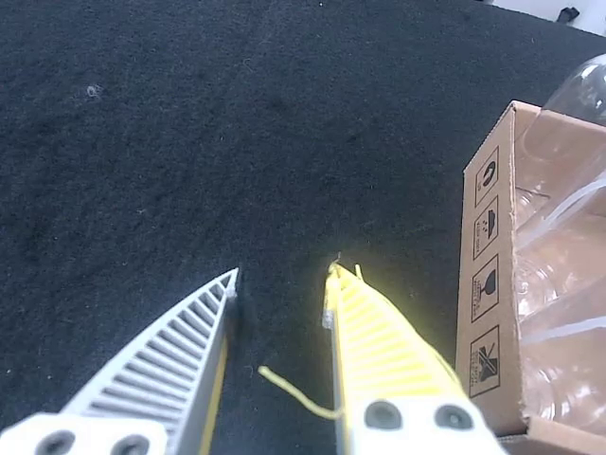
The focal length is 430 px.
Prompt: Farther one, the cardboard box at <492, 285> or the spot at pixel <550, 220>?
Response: The spot at pixel <550, 220>.

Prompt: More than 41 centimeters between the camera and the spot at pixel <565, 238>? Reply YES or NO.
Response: NO.

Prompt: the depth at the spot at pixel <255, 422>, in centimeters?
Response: About 15.2 centimeters.

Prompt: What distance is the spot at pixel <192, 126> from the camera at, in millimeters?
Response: About 229 millimeters.

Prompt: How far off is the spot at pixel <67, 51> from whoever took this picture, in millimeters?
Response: About 260 millimeters.

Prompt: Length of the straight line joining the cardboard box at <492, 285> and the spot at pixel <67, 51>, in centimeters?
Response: About 26.8 centimeters.

